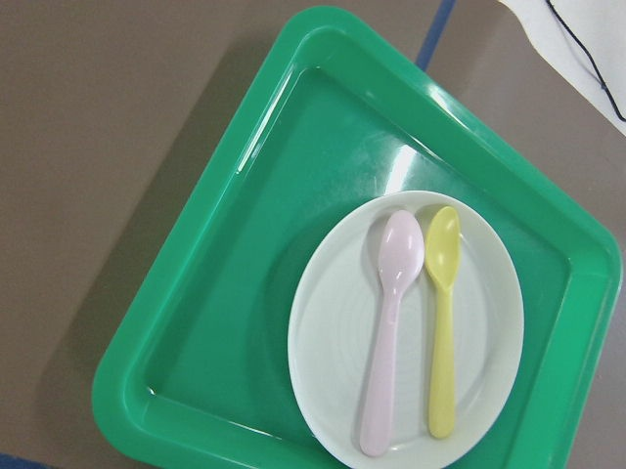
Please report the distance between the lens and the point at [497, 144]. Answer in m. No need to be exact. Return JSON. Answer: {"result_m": 0.33}
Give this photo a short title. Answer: Two spoons on a plate
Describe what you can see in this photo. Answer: A green tray sits on a brown surface, holding a round white plate. Two spoons, one pale pink and one yellow, lie side by side on the plate. A thin black cord crosses a white area in the top right corner.
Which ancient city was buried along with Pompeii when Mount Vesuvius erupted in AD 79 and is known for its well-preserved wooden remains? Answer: That city was Herculaneum.
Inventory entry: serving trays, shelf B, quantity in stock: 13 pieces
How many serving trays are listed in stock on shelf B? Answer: The entry lists 13 pieces in stock.
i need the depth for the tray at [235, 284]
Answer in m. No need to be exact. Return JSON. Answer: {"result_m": 0.29}
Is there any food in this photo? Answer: No, there is no food in view.
